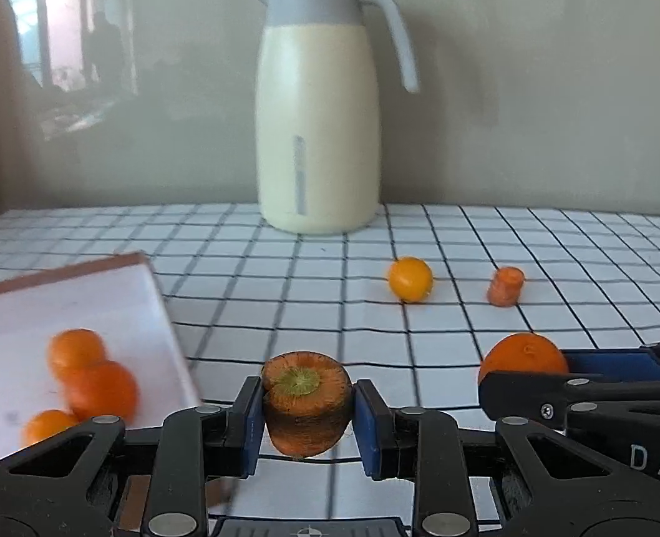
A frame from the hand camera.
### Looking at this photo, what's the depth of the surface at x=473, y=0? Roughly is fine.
roughly 49 cm

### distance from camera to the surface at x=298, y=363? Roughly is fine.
roughly 15 cm

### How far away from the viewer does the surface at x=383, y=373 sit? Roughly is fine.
roughly 29 cm

